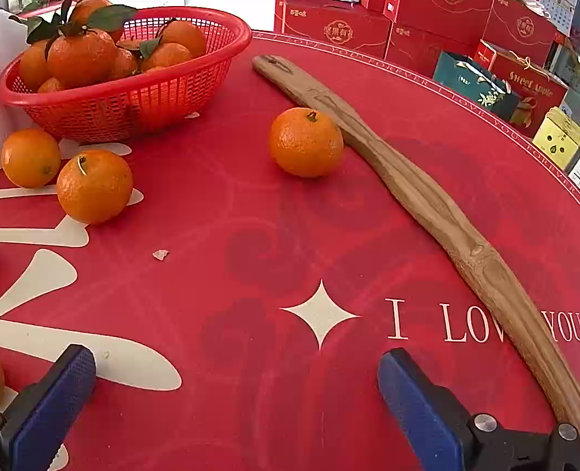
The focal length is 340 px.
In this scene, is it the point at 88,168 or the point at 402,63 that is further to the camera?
the point at 402,63

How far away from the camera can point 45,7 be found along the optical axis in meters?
1.080

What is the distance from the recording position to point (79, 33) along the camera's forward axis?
0.135m

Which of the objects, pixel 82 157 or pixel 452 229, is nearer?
pixel 82 157

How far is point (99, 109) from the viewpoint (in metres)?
0.140

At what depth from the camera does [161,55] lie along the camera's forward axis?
0.594 feet

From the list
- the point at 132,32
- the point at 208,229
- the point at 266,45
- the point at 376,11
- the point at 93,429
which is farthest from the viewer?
the point at 376,11

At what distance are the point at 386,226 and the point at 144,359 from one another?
0.403 feet

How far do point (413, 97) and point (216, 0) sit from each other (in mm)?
1297

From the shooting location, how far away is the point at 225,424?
0.097 meters

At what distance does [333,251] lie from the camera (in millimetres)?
148

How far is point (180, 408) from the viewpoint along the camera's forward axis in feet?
0.320

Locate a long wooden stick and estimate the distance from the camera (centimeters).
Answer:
[452, 239], 15.2 centimeters

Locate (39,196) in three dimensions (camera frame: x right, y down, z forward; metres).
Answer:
(-0.133, -0.023, 0.145)

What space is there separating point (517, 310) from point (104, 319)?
181 mm

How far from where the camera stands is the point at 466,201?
18.6cm

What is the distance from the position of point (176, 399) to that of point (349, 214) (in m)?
0.112

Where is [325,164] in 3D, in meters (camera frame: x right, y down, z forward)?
(0.018, -0.034, 0.160)
